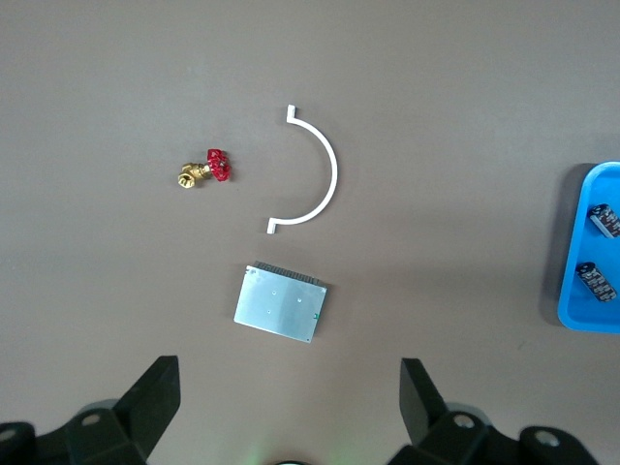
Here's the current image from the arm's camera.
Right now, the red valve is 44.8 cm from the gripper tips.
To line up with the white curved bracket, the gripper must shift left.
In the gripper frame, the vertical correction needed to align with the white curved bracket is 4.7 cm up.
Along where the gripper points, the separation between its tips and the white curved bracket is 42.8 cm.
